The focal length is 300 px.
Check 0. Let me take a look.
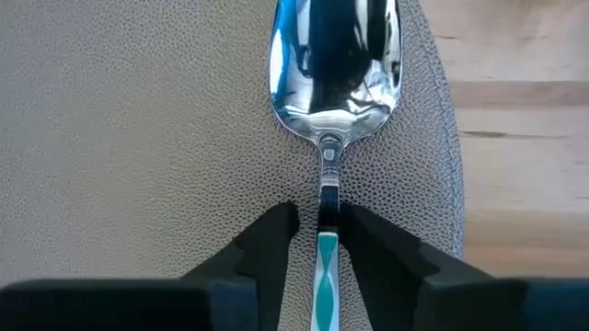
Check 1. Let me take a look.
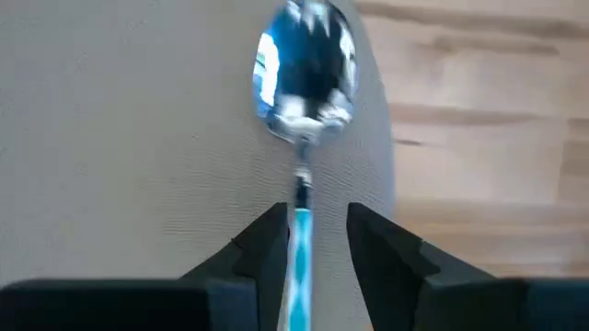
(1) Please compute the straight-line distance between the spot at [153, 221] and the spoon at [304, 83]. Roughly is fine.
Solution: about 95 mm
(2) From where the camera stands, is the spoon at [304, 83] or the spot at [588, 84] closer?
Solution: the spoon at [304, 83]
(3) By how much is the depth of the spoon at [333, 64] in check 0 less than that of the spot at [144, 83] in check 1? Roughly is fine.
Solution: 40 mm
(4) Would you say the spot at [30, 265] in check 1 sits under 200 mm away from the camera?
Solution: yes
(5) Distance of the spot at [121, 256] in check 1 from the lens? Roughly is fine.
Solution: about 142 mm
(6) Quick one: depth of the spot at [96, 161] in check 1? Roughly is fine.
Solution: about 137 mm
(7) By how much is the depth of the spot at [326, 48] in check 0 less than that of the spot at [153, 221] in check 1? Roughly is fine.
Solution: 46 mm
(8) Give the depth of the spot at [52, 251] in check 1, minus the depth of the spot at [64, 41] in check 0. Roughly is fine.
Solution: 29 mm
